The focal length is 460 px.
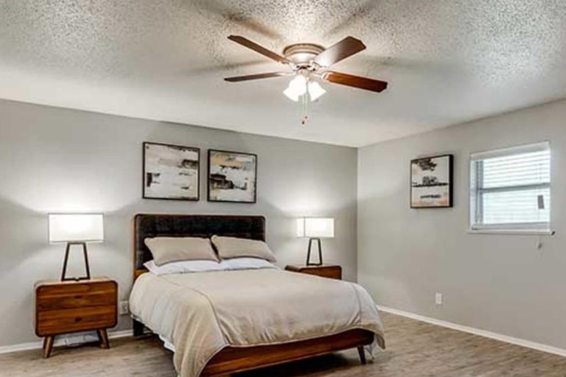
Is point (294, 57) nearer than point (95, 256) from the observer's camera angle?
Yes

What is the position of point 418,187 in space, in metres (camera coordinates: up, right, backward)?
(0.01, 1.68, -5.59)

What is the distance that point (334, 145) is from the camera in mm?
6600

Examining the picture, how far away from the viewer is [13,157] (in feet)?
14.9

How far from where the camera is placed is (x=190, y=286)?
3.77m

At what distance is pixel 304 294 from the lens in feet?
11.8

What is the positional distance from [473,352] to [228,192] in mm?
3197

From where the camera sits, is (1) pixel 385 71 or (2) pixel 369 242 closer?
(1) pixel 385 71

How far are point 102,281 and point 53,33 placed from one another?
7.73 feet

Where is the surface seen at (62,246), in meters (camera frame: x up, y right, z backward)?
(-0.57, -2.16, -4.74)

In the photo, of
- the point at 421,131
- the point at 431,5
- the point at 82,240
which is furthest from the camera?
the point at 421,131

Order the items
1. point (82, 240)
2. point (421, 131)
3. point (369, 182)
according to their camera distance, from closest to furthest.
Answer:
1. point (82, 240)
2. point (421, 131)
3. point (369, 182)

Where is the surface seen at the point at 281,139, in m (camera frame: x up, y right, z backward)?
(0.65, -0.01, -6.14)

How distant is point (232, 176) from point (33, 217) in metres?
2.12

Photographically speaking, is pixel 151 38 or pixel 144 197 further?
pixel 144 197

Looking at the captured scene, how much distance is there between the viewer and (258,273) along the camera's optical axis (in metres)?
4.61

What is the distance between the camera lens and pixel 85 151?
4851 mm

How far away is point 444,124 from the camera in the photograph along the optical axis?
5.14 m

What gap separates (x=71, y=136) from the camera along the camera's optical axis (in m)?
4.80

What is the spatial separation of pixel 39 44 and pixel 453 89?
3.09m

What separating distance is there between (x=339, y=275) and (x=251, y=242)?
1.25 meters

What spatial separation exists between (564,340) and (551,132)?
1893 millimetres

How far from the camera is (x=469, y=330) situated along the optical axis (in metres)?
4.83
